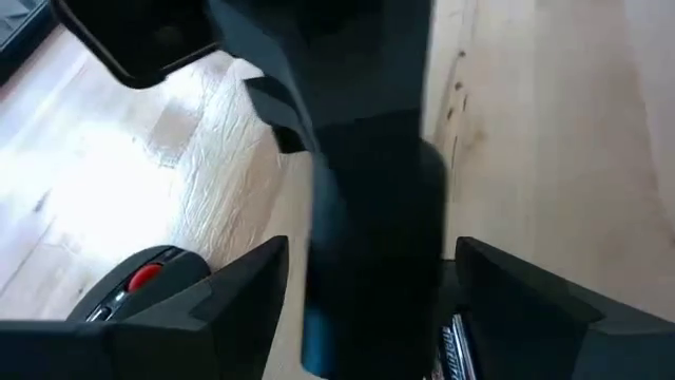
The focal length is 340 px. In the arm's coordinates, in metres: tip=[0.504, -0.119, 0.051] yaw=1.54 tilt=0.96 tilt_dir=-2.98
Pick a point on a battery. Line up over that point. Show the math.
Battery: at (454, 343)
Going straight down, the gripper lands at: (371, 252)
Offset right in the picture ≈ 0.022 m
Offset up in the picture ≈ -0.022 m
Picture right, in the arm's axes = (cos(yaw), sin(yaw)) = (cos(1.54), sin(1.54)) = (0.031, 1.000)
Picture up, in the arm's axes = (-sin(yaw), cos(yaw)) = (-1.000, 0.031)
Move = offset right · picture right + offset up · picture up = 0.022 · (0.031, 1.000) + (-0.022) · (-1.000, 0.031) = (0.023, 0.021) m
Target = tip + move = (0.504, -0.119) + (0.023, 0.021) = (0.527, -0.098) m
Length of the move = √(0.023² + 0.021²) = 0.031 m
Lined up before the move (within 0.02 m)? 0.031 ≥ 0.02, so no
